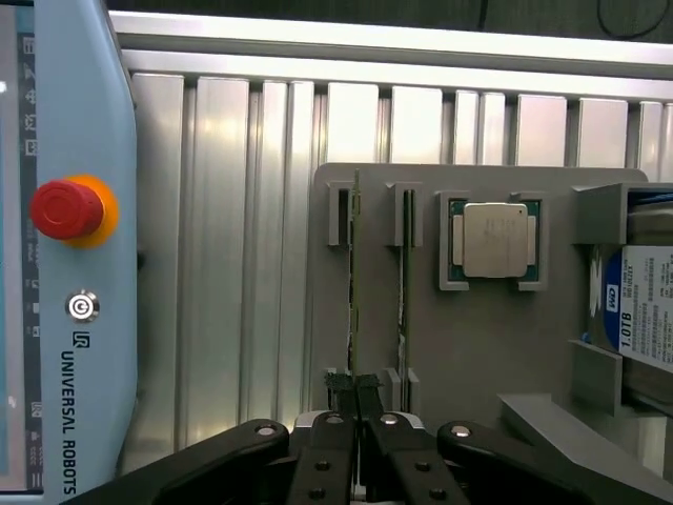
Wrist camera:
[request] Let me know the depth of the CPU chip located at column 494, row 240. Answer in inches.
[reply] Approximately 9.4 inches
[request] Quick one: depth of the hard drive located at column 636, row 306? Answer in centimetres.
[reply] Approximately 21.1 centimetres
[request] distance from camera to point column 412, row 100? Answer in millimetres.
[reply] Approximately 256 millimetres
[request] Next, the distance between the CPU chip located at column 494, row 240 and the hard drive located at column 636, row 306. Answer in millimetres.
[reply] Approximately 77 millimetres
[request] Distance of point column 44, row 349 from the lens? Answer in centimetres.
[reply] Approximately 21.8 centimetres
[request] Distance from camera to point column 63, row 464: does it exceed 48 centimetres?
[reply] No
